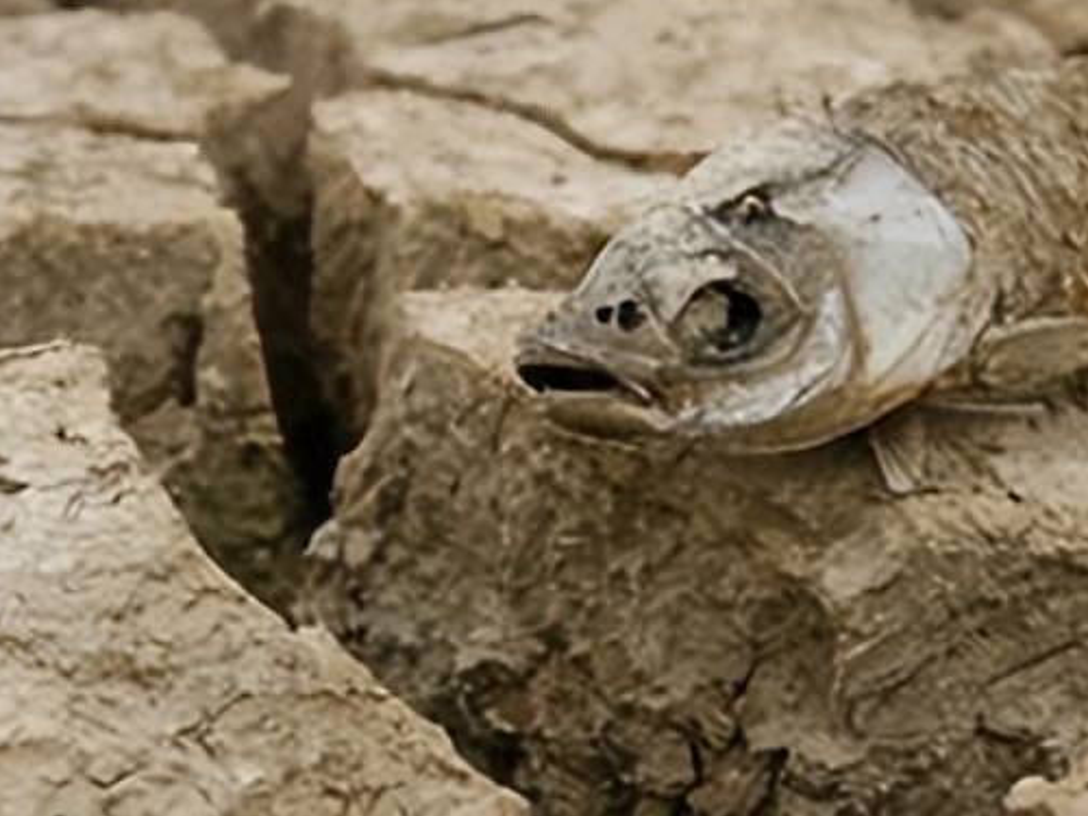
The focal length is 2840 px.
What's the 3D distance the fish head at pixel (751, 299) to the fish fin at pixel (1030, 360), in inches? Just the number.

1.7

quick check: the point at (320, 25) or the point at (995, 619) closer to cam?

point at (995, 619)

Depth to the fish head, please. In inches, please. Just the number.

13.7

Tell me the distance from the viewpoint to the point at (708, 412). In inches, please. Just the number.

13.7

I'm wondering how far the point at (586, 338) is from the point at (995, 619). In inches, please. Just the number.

2.5

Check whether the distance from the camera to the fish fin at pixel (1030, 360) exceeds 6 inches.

Yes

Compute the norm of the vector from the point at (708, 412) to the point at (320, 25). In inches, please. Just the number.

8.7

